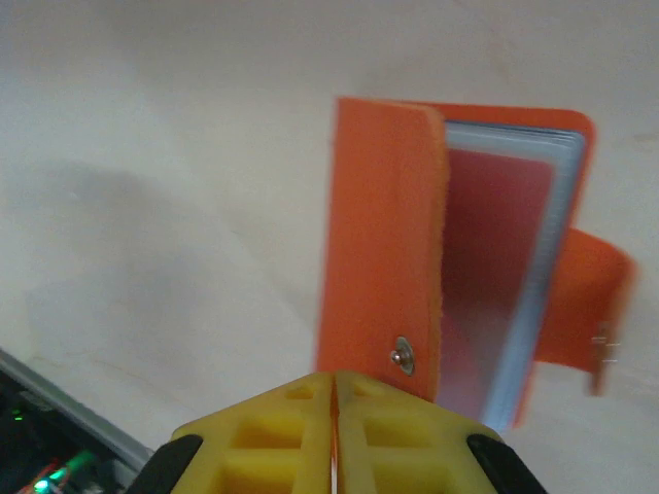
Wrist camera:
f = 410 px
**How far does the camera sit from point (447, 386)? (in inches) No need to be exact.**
5

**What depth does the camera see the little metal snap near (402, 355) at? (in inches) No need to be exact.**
4

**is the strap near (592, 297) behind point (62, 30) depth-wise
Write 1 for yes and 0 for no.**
0

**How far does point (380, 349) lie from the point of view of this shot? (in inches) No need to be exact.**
5

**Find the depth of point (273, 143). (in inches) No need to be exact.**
6

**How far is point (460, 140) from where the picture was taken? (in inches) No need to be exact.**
5

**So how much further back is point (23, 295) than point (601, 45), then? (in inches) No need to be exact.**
8

